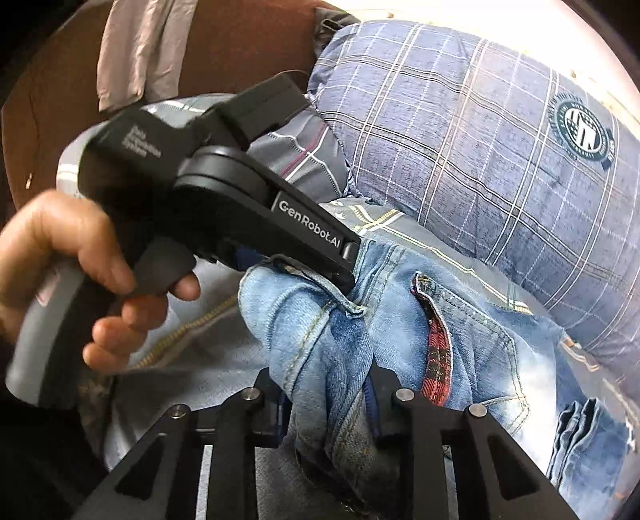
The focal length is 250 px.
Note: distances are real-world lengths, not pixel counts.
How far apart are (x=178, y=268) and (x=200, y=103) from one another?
1.269 feet

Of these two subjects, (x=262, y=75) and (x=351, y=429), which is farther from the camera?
(x=262, y=75)

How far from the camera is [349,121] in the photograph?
0.431m

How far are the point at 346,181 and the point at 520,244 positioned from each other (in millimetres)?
341

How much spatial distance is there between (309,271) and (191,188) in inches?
2.47

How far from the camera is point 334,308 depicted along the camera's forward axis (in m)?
0.114

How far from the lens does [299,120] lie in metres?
0.399

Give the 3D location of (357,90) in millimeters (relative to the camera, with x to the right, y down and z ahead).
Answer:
(73, -392, 410)

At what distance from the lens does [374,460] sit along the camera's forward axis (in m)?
0.074

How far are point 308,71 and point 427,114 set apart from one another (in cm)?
36.4

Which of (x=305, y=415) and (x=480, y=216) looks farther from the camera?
(x=480, y=216)

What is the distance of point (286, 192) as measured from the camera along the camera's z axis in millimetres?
82

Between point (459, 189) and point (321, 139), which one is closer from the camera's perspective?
point (459, 189)

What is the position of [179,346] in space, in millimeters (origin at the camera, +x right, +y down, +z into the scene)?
(-103, 51, 149)

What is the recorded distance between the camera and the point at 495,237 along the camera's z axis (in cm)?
33.3

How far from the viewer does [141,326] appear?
0.077m

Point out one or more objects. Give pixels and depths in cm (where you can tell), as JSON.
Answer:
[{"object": "hanging cloth", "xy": [136, 44]}, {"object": "big blue plaid pillow", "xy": [479, 140], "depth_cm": 30.9}]

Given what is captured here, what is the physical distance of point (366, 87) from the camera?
400mm
